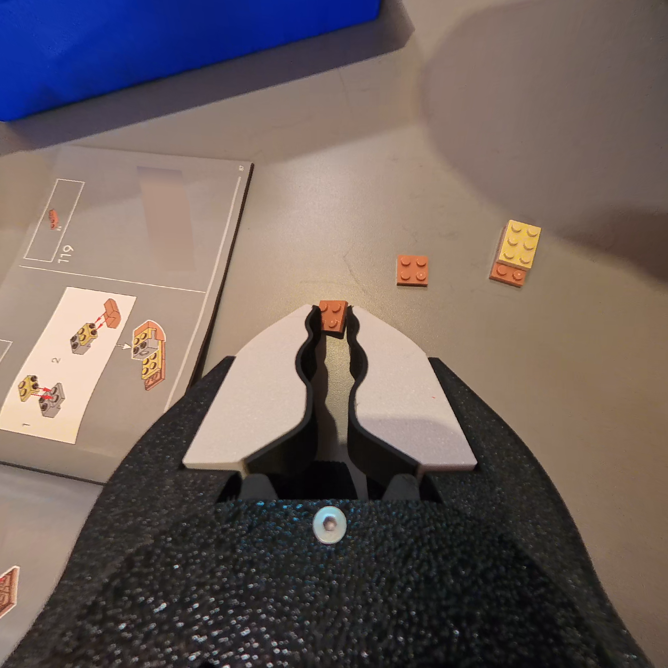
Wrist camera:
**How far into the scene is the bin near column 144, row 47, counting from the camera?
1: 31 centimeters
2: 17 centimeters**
2

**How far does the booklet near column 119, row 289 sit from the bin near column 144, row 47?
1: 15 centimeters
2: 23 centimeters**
1

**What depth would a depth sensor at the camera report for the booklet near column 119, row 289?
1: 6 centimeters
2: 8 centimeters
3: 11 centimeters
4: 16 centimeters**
4

